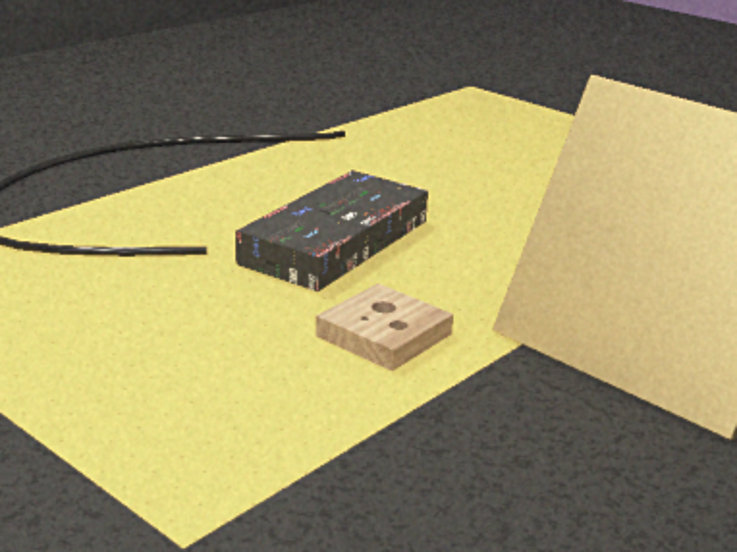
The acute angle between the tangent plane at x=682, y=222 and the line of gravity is 26°.
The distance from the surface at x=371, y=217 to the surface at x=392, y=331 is 0.144 meters.
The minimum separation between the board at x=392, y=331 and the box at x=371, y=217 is 0.037 meters.
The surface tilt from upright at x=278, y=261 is 0°.
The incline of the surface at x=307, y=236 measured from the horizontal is 0°.
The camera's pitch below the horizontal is 26°.
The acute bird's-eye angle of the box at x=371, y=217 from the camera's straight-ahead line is 31°.
